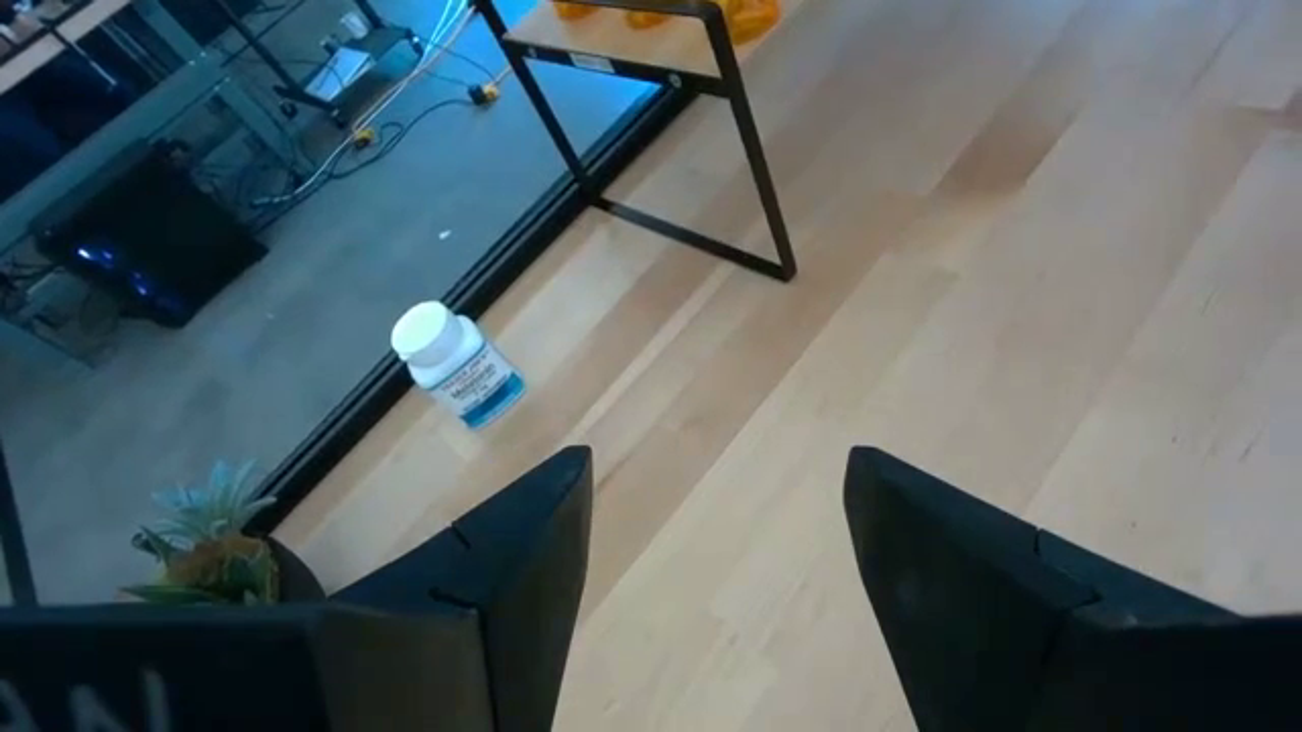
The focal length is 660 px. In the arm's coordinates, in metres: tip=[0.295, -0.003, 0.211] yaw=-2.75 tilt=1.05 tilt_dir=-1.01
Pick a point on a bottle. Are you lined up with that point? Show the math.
Bottle: pixel (458, 367)
Spot straight below the gripper: below the image
Gap right in the image ≈ -0.190 m
Gap up in the image ≈ 0.204 m
Image right, in the arm's axes = (cos(yaw), sin(yaw)) = (cos(-2.75), sin(-2.75)) = (-0.924, -0.382)
Image up, in the arm's axes = (-sin(yaw), cos(yaw)) = (0.382, -0.924)
Move = gap right × image right + gap up × image up = -0.190 × (-0.924, -0.382) + 0.204 × (0.382, -0.924) = (0.253, -0.116) m
Goal = tip + move = (0.295, -0.003) + (0.253, -0.116) = (0.548, -0.119) m
Distance to move = √(0.253² + (-0.116)²) = 0.278 m
Lined up (within 0.02 m)? 0.278 ≥ 0.02, so no
